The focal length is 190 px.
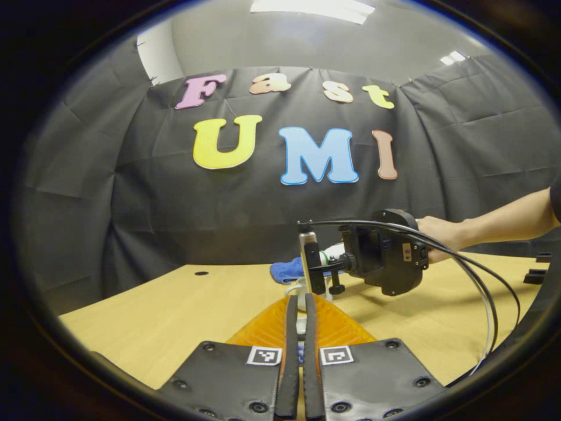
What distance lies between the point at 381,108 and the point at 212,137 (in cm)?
101.0

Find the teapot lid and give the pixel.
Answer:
(301, 328)

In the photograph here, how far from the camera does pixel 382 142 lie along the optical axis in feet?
2.806

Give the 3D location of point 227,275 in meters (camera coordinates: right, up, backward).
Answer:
(-0.202, -0.267, -0.638)

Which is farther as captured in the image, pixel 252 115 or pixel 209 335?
pixel 252 115

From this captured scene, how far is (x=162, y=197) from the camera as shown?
78.3cm

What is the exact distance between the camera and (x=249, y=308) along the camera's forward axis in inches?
14.59

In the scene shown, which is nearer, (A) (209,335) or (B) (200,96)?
(A) (209,335)

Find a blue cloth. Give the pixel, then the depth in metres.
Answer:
[286,270], 0.587 metres

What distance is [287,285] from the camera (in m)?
0.525

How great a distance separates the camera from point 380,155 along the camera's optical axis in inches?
33.41

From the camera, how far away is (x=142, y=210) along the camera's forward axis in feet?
2.513

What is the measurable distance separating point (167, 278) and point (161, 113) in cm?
100.0

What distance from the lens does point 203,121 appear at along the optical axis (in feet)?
2.663

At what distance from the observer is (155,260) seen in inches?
30.60

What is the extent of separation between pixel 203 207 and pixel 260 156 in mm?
360

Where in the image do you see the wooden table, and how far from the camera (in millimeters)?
[175,316], 301 millimeters

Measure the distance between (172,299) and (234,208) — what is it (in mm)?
503

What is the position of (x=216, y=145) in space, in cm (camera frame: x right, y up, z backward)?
(-30.5, 34.0, -80.2)
